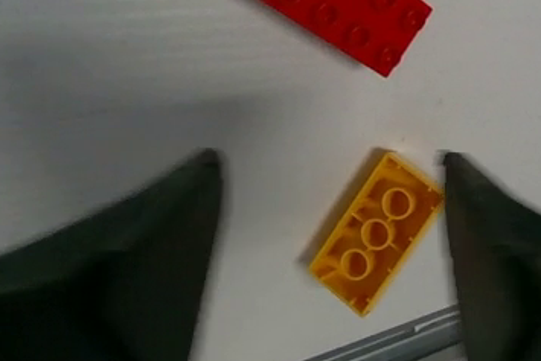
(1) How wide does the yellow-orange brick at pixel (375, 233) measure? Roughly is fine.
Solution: 3 centimetres
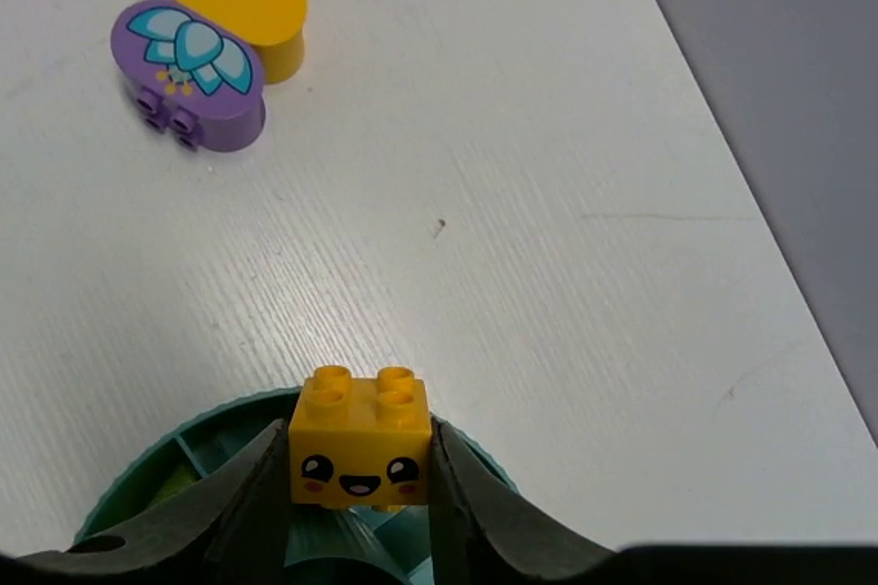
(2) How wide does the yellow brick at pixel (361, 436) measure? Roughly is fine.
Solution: 3 centimetres
